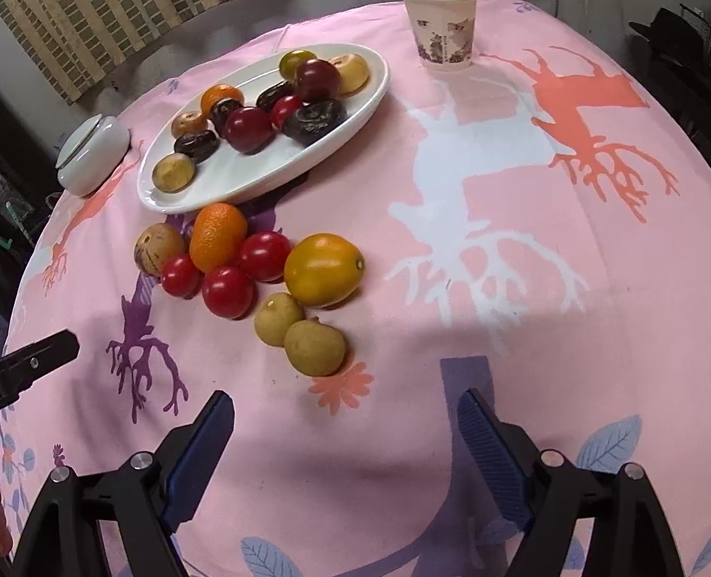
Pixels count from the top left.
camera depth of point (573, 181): 0.162 m.
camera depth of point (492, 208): 0.173 m.
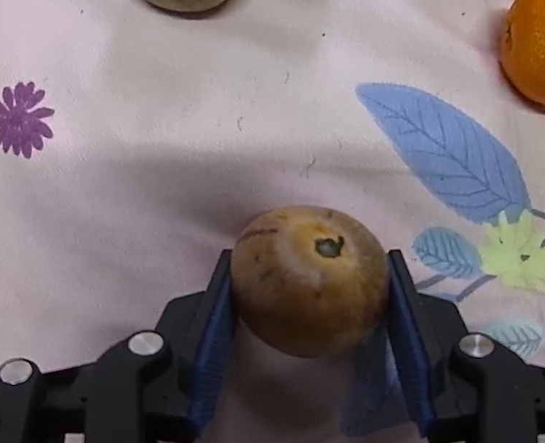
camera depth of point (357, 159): 0.138 m.
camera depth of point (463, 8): 0.150 m.
